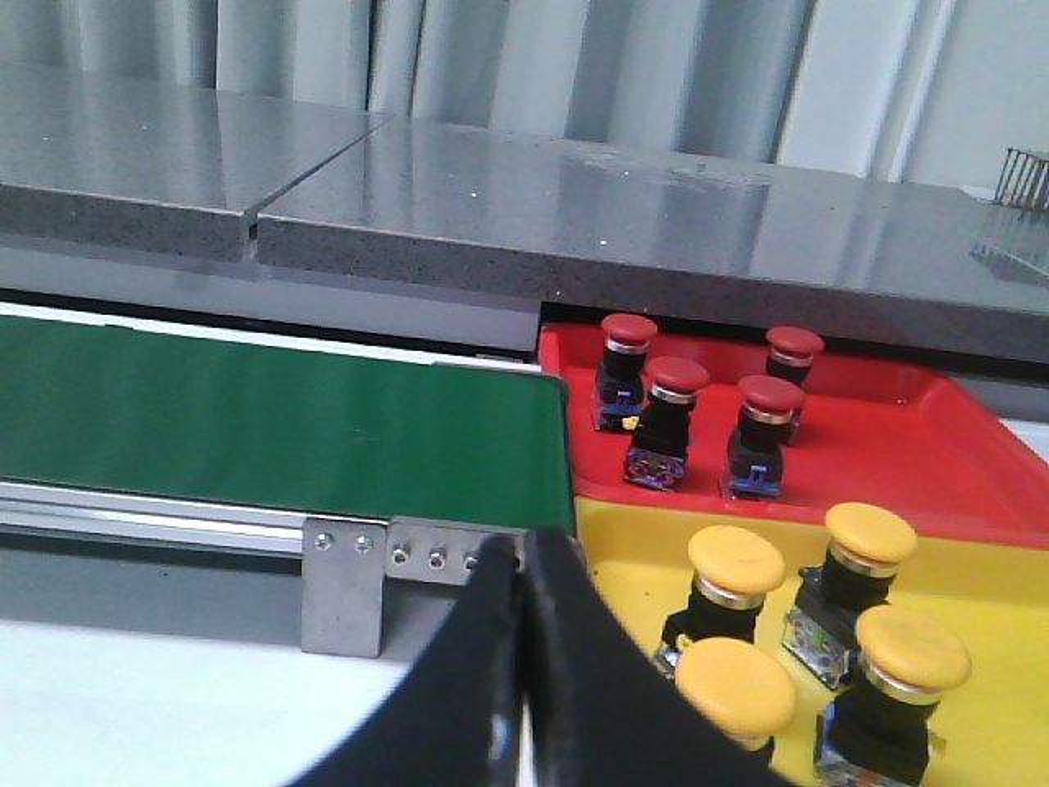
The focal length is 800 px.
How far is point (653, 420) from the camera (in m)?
0.479
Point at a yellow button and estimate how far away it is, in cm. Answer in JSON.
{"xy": [738, 684], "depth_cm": 25.7}
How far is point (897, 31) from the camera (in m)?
1.113
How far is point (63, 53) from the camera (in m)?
1.182
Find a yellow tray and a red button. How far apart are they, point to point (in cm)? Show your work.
Yellow tray: pixel (985, 589), depth ≈ 43.3 cm
Red button: pixel (774, 394), depth ≈ 46.1 cm
Difference in the image plane ≈ 14.5 cm
Depth difference = 46.1 - 43.3 = 2.8 cm
Total distance = √(difference in the image plane² + depth difference²) = √(14.5² + 2.8²) = 14.8 cm
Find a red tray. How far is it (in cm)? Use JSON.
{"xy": [894, 435], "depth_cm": 60.3}
